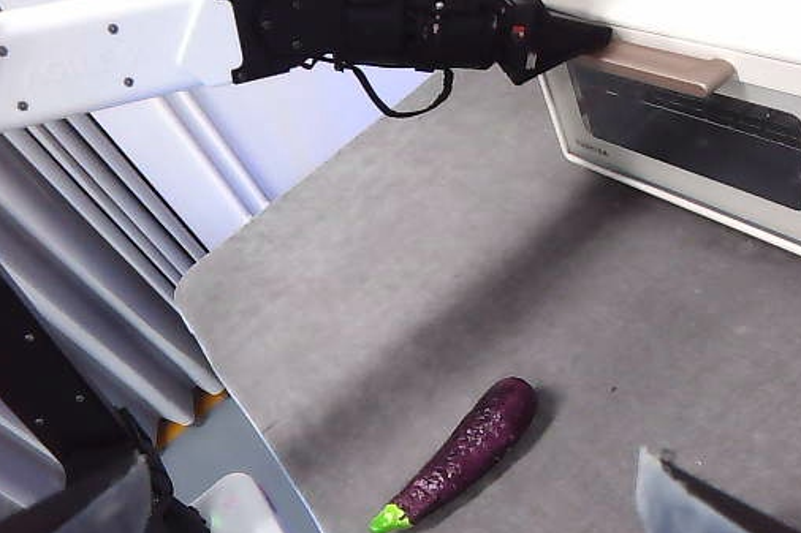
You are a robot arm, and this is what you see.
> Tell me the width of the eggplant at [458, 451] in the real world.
3.7 cm.
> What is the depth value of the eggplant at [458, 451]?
55.5 cm.
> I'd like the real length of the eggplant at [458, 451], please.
15.2 cm.
